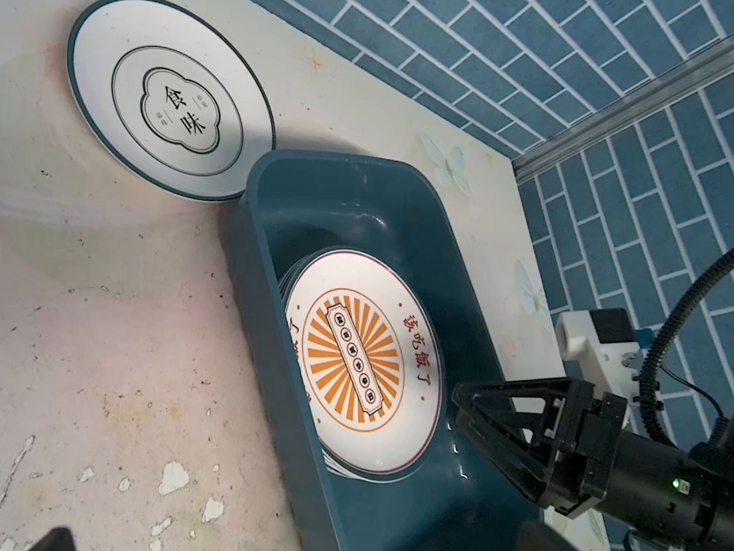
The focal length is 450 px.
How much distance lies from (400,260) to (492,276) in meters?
0.23

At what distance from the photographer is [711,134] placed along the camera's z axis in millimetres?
744

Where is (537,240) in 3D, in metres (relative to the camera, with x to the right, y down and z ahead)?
(0.302, -0.058, 0.890)

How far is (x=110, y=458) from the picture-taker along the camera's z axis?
254 mm

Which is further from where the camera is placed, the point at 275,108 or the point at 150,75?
the point at 275,108

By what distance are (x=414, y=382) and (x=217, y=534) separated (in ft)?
0.64

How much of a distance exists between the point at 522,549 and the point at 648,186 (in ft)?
2.69

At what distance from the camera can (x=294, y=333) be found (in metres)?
0.32

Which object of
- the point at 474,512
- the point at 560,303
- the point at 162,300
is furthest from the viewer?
the point at 560,303

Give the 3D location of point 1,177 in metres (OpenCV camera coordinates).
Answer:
(-0.236, -0.059, 0.255)

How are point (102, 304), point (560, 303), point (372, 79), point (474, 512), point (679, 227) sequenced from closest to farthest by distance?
point (102, 304), point (474, 512), point (372, 79), point (679, 227), point (560, 303)

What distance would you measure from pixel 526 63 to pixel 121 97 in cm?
57.6

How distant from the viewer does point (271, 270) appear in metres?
0.30

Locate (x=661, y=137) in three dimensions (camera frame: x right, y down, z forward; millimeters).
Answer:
(445, -198, 787)

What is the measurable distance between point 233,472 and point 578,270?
0.71m

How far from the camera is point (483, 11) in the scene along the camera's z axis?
59.9cm

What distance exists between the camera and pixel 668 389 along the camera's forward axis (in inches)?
28.47

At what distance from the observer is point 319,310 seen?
1.147 feet

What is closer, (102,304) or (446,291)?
(102,304)

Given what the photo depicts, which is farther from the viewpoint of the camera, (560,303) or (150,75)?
(560,303)

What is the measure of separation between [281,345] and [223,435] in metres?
0.08

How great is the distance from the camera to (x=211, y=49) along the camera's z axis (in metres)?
0.41

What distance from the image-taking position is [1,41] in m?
0.28
